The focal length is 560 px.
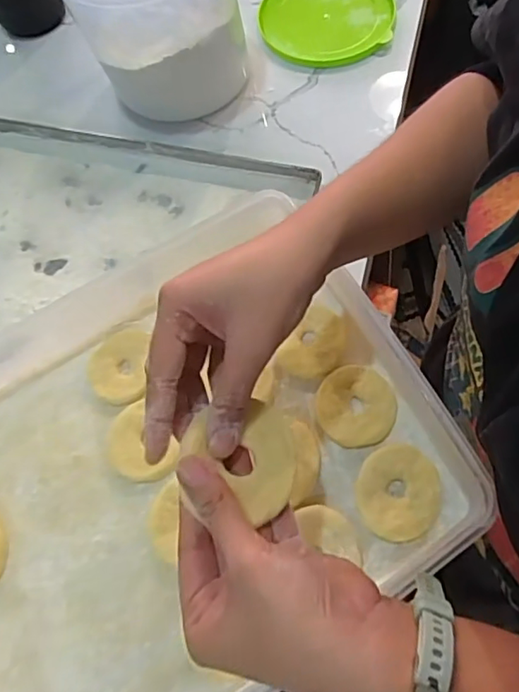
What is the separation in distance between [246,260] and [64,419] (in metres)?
0.251

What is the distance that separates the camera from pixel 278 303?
29.4 centimetres

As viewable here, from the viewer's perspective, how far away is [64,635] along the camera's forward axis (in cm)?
42.2

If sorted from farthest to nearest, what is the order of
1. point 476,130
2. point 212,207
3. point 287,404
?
point 212,207
point 287,404
point 476,130

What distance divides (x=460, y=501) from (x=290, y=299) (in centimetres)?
20.4

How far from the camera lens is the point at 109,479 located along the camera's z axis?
0.452 m

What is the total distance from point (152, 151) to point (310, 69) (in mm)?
194

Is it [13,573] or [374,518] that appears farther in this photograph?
[13,573]

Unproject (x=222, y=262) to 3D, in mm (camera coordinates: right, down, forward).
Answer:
(-19, -45, 298)

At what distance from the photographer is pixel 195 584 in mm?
307

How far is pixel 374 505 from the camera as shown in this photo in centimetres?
39.6

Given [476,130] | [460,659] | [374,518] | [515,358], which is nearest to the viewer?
[515,358]

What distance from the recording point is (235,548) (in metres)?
0.280

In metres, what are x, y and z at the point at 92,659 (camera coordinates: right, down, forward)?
(-0.099, 0.189, 0.415)

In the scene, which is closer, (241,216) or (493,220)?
(493,220)

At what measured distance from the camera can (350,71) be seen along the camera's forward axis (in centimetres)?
56.7

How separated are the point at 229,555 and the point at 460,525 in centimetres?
18.4

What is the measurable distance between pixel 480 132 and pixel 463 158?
0.066 feet

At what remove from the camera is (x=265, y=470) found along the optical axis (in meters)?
0.318

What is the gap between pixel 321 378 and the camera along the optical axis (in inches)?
17.06

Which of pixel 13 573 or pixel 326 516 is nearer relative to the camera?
pixel 326 516

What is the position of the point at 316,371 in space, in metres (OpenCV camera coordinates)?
(0.045, 0.017, 0.433)

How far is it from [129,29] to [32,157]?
170 millimetres
